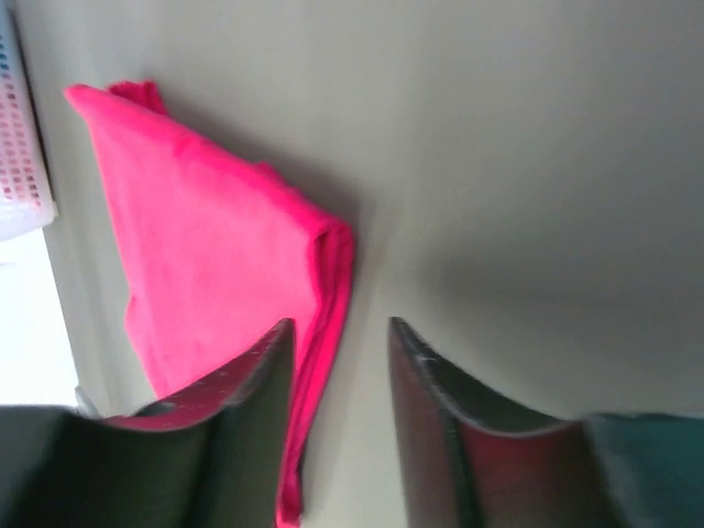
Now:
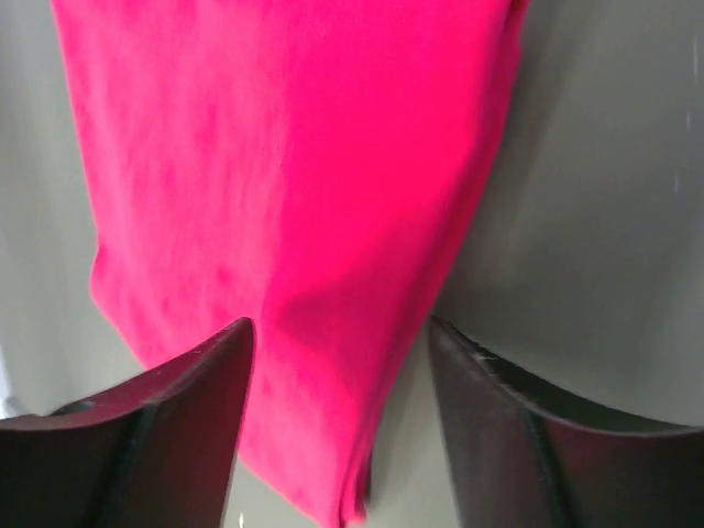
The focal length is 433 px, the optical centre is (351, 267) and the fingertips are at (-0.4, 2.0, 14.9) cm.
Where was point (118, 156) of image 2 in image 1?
[137, 246]
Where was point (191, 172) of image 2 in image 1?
[178, 276]
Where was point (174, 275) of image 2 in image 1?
[171, 339]
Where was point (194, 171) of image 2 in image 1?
[179, 276]
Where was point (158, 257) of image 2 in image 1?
[162, 324]
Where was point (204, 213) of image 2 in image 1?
[186, 305]
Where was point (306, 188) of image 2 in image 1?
[234, 314]
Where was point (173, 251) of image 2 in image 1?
[170, 323]
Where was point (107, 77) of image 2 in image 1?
[127, 191]
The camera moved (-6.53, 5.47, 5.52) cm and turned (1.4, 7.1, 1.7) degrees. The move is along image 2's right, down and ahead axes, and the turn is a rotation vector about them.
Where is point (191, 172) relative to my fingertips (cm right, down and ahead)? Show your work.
In image 1: (178, 276)
Lens distortion: small
Without the rotation = (178, 276) rotated by (-1.4, -7.1, -1.7) degrees = (113, 294)
Shift in y = 294 - 172 = 122 px
Pixels from centre = 294 - 267 = 27 px
Depth = (focal length × move down - pixels from centre × move ahead) / shift = (433 × 5.47 - 27 × 5.52) / 122 = (2368.51 - 149.04) / 122 = 2219.47 / 122 = 18.2 cm
Right of the camera = (x - centre x) × depth / focal length = (191 - 351) × 18.2 / 433 = -6.7 cm
Down from the camera = (y - centre y) × depth / focal length = (172 - 267) × 18.2 / 433 = -4.0 cm
From the fingertips = (right, down, depth) - fingertips = (-6.7, -4.0, 18.2) - (-0.4, 2.0, 14.9) = (-6.3, -6.0, 3.3) cm
Between the fingers? no
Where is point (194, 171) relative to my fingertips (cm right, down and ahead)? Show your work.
In image 1: (179, 276)
Lens distortion: small
Without the rotation = (179, 276) rotated by (-1.4, -7.1, -1.7) degrees = (114, 294)
Shift in y = 294 - 171 = 123 px
Pixels from centre = 294 - 267 = 27 px
Depth = (focal length × move down - pixels from centre × move ahead) / shift = (433 × 5.47 - 27 × 5.52) / 123 = (2368.51 - 149.04) / 123 = 2219.47 / 123 = 18.0 cm
Right of the camera = (x - centre x) × depth / focal length = (194 - 351) × 18.0 / 433 = -6.5 cm
Down from the camera = (y - centre y) × depth / focal length = (171 - 267) × 18.0 / 433 = -4.0 cm
From the fingertips = (right, down, depth) - fingertips = (-6.5, -4.0, 18.0) - (-0.4, 2.0, 14.9) = (-6.1, -6.0, 3.1) cm
Between the fingers? no
